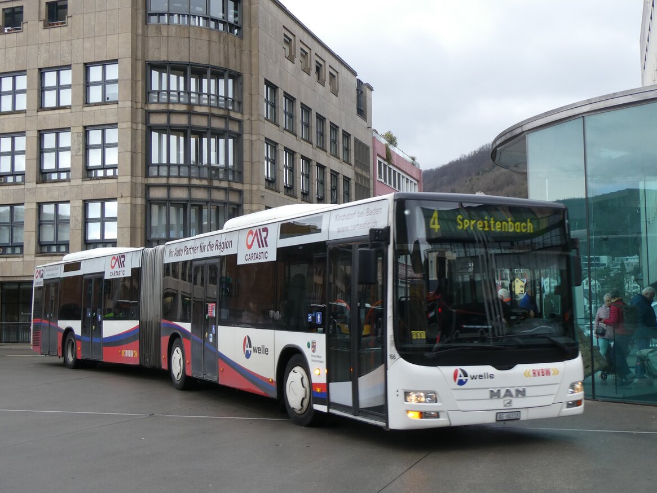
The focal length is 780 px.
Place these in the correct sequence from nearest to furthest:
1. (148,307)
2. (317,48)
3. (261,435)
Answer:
(261,435) → (148,307) → (317,48)

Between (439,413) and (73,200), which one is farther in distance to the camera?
(73,200)

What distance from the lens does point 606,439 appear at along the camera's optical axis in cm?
951

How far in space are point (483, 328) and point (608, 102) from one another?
6.74m

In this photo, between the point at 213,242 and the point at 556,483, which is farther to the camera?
the point at 213,242

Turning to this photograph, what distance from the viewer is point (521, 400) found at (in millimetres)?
8726

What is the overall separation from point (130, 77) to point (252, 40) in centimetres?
615

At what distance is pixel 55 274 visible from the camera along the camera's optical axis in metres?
22.6

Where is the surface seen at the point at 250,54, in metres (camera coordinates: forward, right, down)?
(36.50, -3.65, -8.93)

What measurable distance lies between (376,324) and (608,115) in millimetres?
7195

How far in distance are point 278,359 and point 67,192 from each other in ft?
86.1

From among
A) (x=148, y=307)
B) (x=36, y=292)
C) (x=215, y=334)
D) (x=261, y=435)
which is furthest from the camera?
(x=36, y=292)

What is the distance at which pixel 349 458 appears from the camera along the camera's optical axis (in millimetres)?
8508

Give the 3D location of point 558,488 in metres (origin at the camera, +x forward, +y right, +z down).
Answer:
(6.93, 2.03, 2.14)

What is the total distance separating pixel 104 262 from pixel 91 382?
352cm

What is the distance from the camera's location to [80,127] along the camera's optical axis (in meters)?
34.7

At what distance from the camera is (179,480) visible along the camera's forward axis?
7571mm

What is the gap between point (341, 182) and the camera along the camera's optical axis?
4737cm

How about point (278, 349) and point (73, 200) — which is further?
point (73, 200)

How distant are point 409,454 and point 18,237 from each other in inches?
1236

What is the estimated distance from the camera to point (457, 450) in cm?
889

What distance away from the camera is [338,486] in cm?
716

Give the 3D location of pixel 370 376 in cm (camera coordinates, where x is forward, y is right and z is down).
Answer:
(898, 48, 149)
